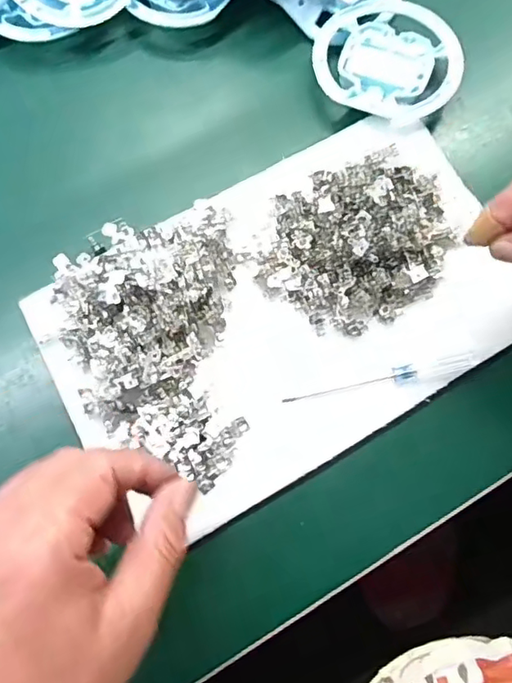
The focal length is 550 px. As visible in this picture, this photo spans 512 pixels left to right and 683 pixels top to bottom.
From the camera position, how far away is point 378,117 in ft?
1.30

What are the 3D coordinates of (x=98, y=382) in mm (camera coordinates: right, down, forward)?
(-95, 25, 331)

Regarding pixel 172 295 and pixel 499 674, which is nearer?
pixel 172 295

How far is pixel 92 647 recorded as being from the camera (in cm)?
19.9

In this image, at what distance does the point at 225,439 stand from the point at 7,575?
0.16 meters

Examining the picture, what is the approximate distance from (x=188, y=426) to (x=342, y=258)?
142 mm

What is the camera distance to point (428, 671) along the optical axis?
1.239 ft

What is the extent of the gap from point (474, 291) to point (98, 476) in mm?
262

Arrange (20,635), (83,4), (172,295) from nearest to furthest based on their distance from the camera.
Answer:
(20,635), (172,295), (83,4)

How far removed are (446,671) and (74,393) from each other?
0.987 ft

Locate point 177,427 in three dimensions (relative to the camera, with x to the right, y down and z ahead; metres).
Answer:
(-0.046, 0.051, 0.329)

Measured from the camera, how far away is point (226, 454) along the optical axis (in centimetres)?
32.9

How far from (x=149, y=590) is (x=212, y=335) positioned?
0.16 m

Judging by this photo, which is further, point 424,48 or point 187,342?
point 424,48

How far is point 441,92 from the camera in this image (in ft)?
1.28

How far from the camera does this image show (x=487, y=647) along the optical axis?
15.63 inches

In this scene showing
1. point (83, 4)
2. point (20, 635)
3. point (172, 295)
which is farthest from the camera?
point (83, 4)

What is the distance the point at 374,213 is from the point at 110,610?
26.8cm

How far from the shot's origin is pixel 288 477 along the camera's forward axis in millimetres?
330

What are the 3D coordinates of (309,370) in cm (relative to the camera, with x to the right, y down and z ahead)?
(3.3, 1.8, 34.4)

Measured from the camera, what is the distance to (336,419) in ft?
1.11

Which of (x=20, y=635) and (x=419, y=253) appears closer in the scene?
(x=20, y=635)

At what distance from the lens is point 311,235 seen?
1.169 ft
